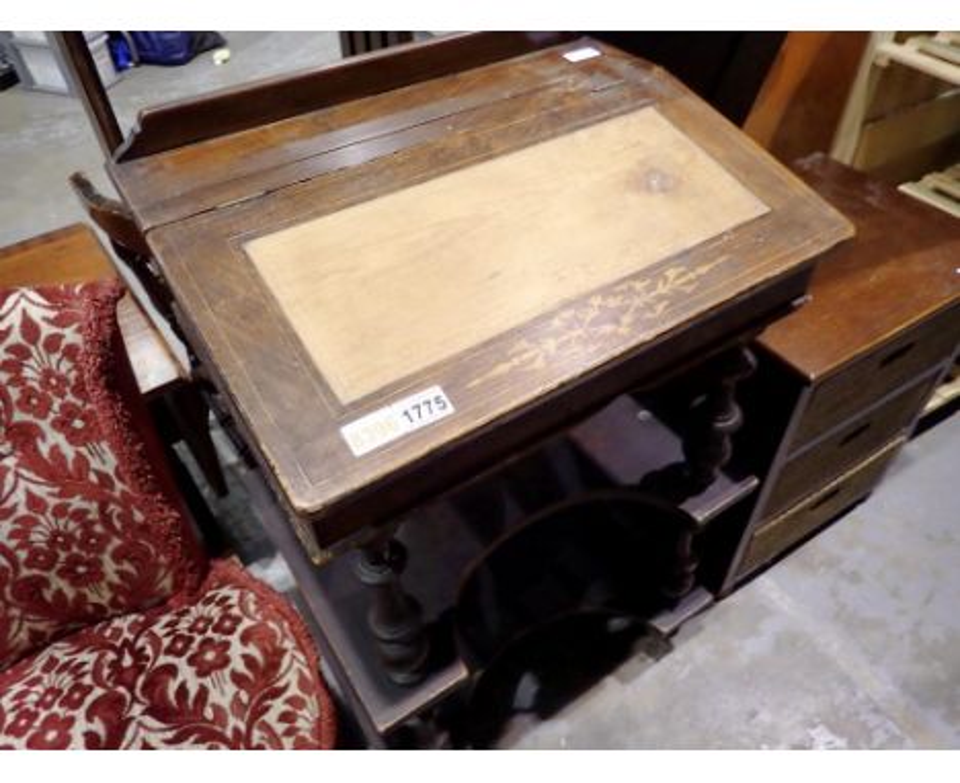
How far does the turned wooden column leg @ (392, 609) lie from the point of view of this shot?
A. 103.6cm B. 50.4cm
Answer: A
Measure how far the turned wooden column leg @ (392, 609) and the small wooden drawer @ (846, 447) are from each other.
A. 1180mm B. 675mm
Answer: B
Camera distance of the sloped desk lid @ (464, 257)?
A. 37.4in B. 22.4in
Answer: A
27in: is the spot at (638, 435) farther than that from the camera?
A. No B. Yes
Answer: B
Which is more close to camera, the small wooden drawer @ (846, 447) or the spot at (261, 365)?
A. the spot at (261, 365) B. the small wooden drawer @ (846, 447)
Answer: A
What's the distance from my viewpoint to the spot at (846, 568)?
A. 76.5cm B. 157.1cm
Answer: B
